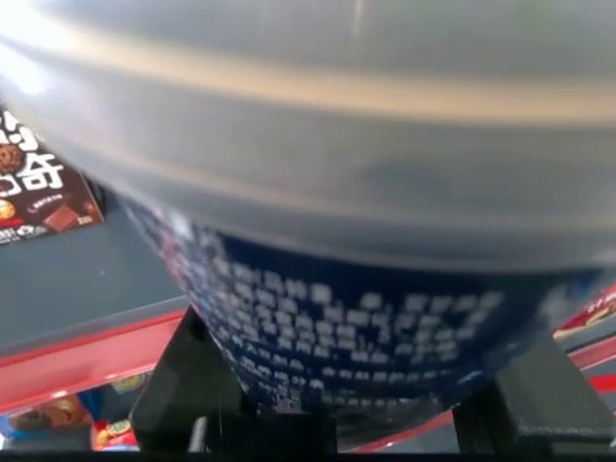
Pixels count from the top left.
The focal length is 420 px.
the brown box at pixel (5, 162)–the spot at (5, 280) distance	9.3 cm
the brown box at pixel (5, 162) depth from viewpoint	30.9 cm
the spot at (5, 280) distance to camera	33.0 cm
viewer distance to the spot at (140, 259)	34.6 cm
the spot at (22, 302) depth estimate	31.7 cm
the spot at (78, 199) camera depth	34.9 cm
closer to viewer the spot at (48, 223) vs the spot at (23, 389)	The spot at (23, 389)
